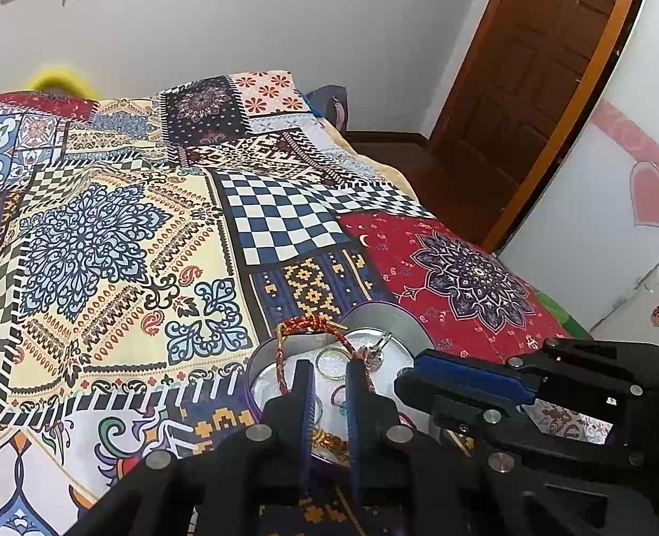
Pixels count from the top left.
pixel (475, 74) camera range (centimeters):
156.3
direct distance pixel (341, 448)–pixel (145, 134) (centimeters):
54.6
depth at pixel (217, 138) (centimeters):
49.7
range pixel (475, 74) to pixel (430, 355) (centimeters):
202.7
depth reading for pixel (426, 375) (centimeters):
13.3
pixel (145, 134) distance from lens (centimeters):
45.6
